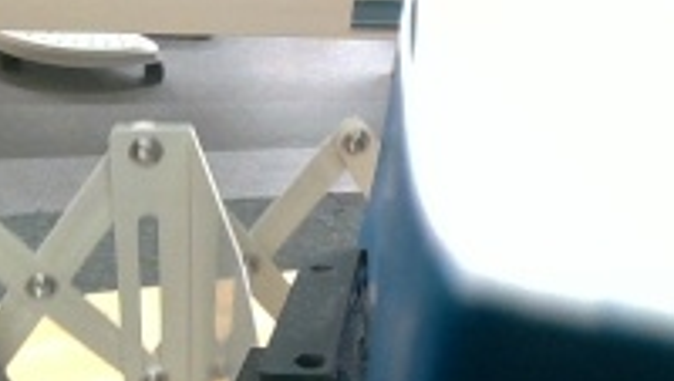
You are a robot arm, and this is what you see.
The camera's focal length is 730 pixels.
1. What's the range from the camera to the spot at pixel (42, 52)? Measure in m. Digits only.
1.782
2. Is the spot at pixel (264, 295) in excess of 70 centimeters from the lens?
no
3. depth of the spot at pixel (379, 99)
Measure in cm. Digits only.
204.5
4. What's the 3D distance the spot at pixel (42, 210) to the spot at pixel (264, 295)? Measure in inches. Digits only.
50.9
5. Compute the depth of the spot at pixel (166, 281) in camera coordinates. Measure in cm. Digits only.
25.2
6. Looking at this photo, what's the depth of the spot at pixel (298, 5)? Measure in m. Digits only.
1.455
